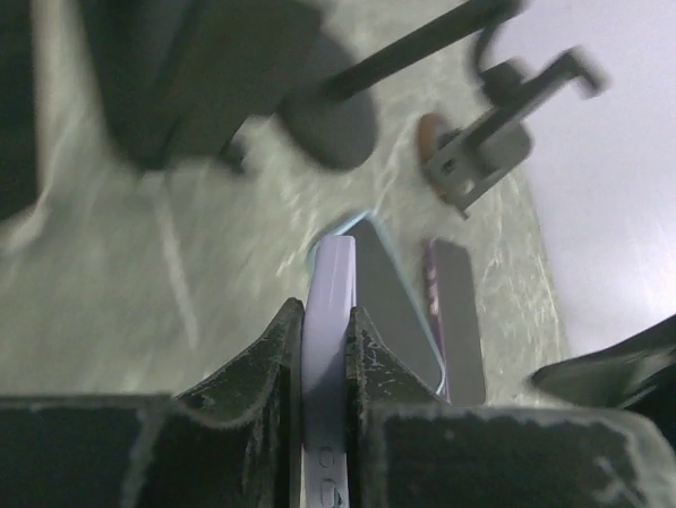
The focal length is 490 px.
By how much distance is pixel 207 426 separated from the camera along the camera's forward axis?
42 mm

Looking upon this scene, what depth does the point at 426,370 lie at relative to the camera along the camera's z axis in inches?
14.50

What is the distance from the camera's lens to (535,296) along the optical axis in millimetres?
629

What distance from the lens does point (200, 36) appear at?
0.19m

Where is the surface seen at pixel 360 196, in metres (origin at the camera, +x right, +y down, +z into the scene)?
(0.018, -0.044, 0.374)

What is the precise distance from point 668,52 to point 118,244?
0.73 m

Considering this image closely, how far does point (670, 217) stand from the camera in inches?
25.70

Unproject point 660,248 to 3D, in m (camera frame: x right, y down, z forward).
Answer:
(0.450, -0.007, 0.664)

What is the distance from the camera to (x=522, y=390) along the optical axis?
0.53 metres

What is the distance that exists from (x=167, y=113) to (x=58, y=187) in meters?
0.06

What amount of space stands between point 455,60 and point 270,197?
399 mm

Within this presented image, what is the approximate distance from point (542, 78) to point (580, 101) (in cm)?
54.7

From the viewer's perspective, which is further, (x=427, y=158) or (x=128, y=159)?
(x=427, y=158)

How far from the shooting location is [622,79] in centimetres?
66.9

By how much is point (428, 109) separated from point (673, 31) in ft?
1.31

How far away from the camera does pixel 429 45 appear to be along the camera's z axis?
29.8 centimetres

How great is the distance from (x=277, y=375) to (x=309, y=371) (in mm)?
24

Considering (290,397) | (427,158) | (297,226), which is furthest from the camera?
(427,158)

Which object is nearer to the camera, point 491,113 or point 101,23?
point 101,23

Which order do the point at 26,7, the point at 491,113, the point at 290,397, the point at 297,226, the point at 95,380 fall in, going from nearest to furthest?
the point at 290,397
the point at 26,7
the point at 95,380
the point at 491,113
the point at 297,226

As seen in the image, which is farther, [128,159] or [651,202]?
[651,202]

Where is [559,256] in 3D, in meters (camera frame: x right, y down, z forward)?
(0.345, 0.005, 0.749)

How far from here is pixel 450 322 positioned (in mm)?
416
